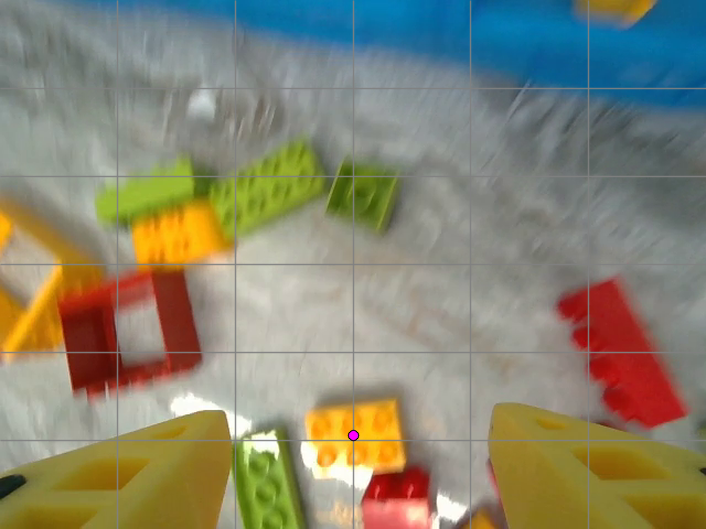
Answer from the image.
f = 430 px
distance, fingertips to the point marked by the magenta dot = 13.3 cm.
